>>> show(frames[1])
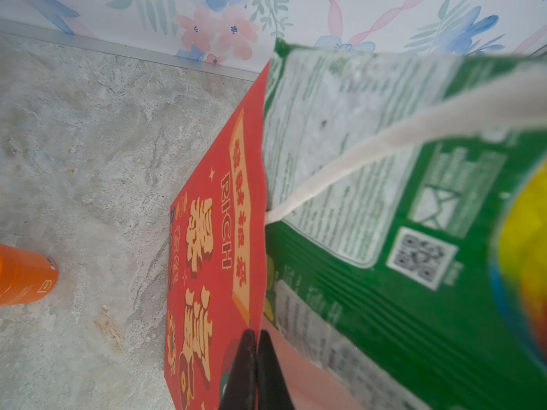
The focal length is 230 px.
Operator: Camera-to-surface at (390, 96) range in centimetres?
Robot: approx. 6.8 cm
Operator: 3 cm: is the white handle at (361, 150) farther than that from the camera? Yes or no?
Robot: yes
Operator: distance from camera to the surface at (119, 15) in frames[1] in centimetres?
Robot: approx. 35.6 cm
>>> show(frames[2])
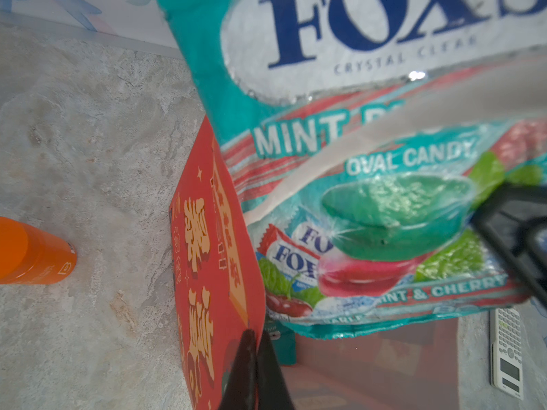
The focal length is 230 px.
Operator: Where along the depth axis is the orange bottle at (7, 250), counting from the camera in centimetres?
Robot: approx. 17.4 cm
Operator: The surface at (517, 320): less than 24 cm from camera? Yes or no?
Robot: no
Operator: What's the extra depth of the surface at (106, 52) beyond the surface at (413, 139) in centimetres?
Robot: approx. 29.4 cm
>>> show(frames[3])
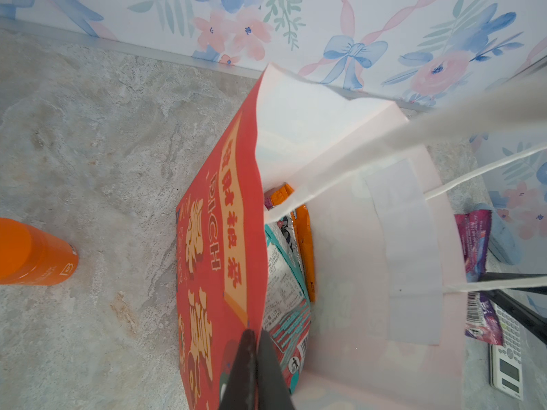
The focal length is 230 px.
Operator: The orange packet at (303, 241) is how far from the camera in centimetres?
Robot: approx. 27.1 cm
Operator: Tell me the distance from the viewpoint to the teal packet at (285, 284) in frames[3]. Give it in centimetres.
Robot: approx. 19.8 cm
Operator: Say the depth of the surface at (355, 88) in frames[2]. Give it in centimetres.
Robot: approx. 6.3 cm
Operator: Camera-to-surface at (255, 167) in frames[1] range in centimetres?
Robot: approx. 10.6 cm
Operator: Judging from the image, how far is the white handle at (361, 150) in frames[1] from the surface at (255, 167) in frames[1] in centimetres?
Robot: approx. 4.9 cm
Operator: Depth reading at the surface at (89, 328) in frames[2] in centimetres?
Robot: approx. 26.0 cm
